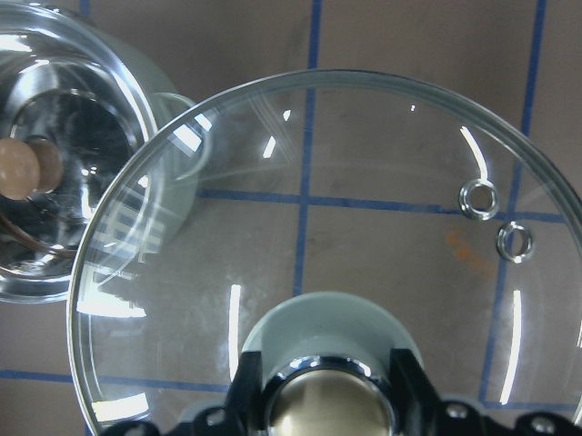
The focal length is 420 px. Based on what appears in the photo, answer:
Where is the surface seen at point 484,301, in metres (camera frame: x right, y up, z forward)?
(0.182, -0.084, 0.408)

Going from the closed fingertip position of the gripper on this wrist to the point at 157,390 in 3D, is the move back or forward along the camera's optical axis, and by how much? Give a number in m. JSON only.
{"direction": "forward", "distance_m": 0.069}

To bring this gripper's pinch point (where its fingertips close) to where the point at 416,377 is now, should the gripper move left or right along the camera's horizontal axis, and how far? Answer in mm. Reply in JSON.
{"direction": "right", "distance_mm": 26}

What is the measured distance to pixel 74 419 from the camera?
1.695 ft

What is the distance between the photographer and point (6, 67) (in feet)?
1.258

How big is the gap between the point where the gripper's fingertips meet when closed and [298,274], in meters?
0.230

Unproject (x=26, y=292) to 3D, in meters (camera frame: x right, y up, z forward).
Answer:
(-0.236, -0.068, 0.366)

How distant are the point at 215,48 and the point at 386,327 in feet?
1.248

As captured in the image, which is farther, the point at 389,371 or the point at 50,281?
the point at 50,281

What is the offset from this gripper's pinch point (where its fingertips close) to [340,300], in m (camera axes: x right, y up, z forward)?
(0.006, 0.028, 0.001)

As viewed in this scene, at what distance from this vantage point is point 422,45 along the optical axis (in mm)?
446

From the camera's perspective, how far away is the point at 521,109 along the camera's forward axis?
1.502ft

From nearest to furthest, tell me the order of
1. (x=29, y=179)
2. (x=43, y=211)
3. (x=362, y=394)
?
(x=362, y=394) < (x=29, y=179) < (x=43, y=211)

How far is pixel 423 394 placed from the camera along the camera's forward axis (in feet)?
0.397

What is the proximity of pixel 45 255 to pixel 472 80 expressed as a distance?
0.476 m

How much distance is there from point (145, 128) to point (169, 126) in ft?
0.505

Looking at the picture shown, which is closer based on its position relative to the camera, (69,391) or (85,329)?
(85,329)

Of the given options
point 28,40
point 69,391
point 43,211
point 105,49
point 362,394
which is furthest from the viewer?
point 69,391

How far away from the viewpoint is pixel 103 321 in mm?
212

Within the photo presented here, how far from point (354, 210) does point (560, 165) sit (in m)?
0.262

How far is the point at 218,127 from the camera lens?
0.679 ft

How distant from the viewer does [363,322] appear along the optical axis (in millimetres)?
157

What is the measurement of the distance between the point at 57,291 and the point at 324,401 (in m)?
0.328

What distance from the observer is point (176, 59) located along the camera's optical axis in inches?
17.59

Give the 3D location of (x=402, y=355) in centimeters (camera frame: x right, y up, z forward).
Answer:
(3.7, -4.9, 14.6)

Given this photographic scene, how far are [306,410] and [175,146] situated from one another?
13.3 cm
